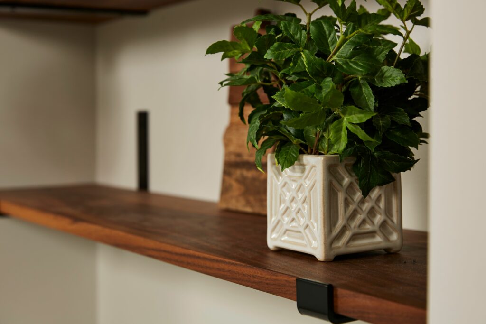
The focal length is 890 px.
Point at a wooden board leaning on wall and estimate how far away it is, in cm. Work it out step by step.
Position in the image: (241, 159)
Edge pixels: (232, 29), (245, 211)
Size in pixels = √((245 - 232)² + (211 - 29)²) = 182 px
Physical size ≈ 27.2 cm
Depth = focal length × physical size / size in pixels = 890 × 27.2 / 182 = 133.0 cm
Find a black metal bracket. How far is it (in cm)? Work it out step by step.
Position in the image: (142, 150)
Edge pixels: (142, 111), (143, 190)
Size in pixels = √((143 - 142)² + (190 - 111)²) = 79 px
Physical size ≈ 14.9 cm
Depth = focal length × physical size / size in pixels = 890 × 14.9 / 79 = 167.9 cm
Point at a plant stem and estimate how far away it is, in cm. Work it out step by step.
Position in the image: (404, 42)
Edge pixels: (394, 67), (413, 23)
Size in pixels = √((413 - 394)² + (67 - 23)²) = 48 px
Physical size ≈ 5.1 cm
Depth = focal length × physical size / size in pixels = 890 × 5.1 / 48 = 94.6 cm
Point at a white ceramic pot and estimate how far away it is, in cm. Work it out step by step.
Position in the image: (330, 209)
Edge pixels: (266, 196), (401, 225)
Size in pixels = √((401 - 266)² + (225 - 196)²) = 138 px
Physical size ≈ 14.7 cm
Depth = focal length × physical size / size in pixels = 890 × 14.7 / 138 = 94.8 cm
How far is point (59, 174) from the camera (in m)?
1.790
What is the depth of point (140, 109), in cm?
169.1
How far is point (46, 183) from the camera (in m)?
1.771
